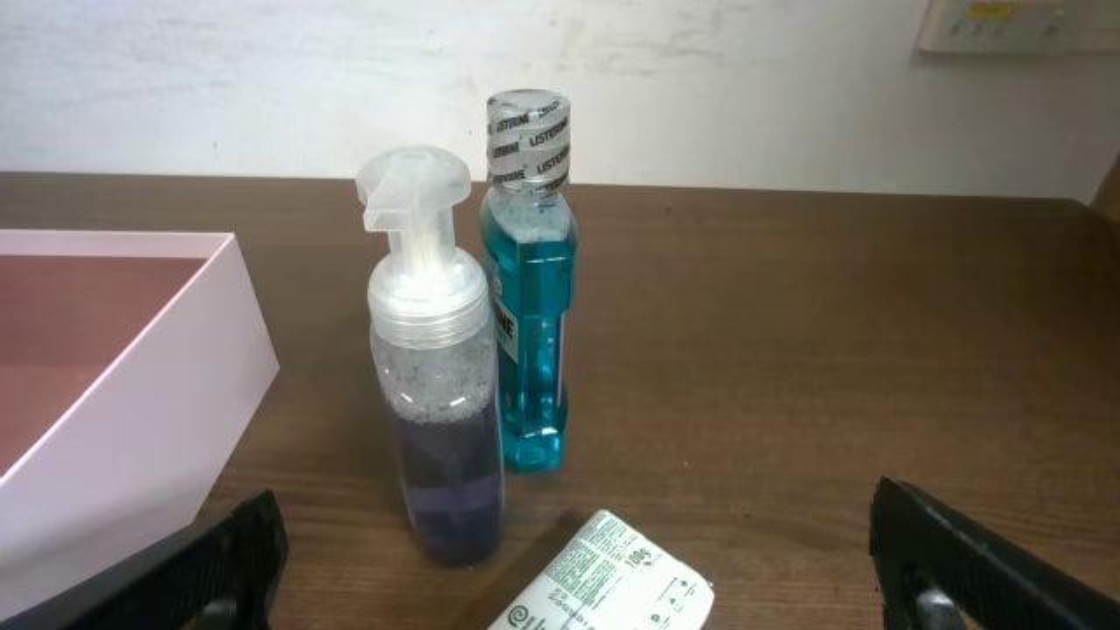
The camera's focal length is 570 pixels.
(1) quick one: in the image, would the white packet go down or up to get to the teal mouthwash bottle @ (x=527, y=212)?
Solution: Up
(2) To get to the white packet, must the foam pump bottle @ (x=429, y=305) move right or left in the picture?
Solution: Right
(3) The gripper's maximum opening is 10 cm. Is the foam pump bottle @ (x=429, y=305) narrow enough to go between the fingers?
Solution: Yes
(4) Hey, the place where the foam pump bottle @ (x=429, y=305) is: how would the teal mouthwash bottle @ (x=527, y=212) have to move to get there, in the camera's left/right, up/down and forward/back?
Solution: Left by 3 cm, then down by 4 cm, then back by 3 cm
